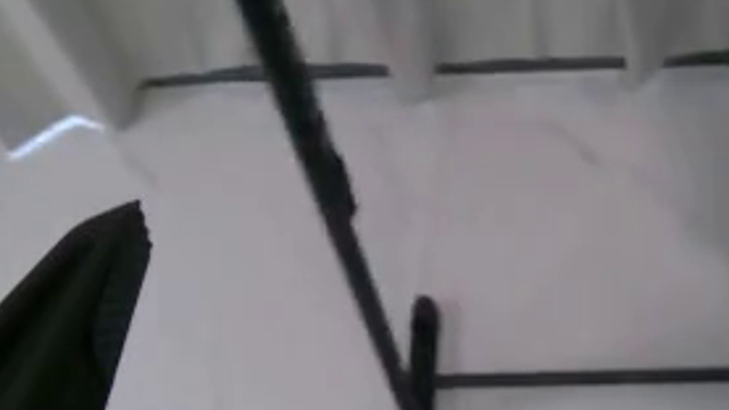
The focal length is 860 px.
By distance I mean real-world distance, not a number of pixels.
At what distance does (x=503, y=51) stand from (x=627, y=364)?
0.62 m

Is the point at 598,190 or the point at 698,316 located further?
the point at 598,190

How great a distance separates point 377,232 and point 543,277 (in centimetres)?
27.2

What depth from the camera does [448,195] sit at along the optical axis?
1.36m

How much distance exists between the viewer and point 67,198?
1.53 metres

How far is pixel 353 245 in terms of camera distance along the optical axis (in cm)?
78.4

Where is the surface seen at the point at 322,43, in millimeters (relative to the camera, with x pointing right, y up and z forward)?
(-71, 288, 1553)

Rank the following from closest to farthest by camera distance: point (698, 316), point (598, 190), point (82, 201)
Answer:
1. point (698, 316)
2. point (598, 190)
3. point (82, 201)

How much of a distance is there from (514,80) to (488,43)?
0.259ft

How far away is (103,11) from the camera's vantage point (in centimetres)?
155.2

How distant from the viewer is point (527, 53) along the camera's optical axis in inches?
58.39

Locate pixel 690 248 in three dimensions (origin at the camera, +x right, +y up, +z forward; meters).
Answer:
(0.473, -0.063, 1.209)

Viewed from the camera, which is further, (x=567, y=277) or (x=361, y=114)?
(x=361, y=114)

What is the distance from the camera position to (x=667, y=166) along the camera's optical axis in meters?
1.31

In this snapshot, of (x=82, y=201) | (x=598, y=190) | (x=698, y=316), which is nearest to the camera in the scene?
(x=698, y=316)

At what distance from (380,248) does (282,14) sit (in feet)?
2.46

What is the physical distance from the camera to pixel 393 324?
1.23m

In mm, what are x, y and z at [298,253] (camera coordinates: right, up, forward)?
(-100, -78, 1345)

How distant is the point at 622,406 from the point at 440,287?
0.32 metres

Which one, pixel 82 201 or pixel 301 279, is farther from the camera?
pixel 82 201

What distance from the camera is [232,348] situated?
125.7 cm

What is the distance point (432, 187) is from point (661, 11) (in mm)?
459

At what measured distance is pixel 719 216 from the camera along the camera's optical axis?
1.23m
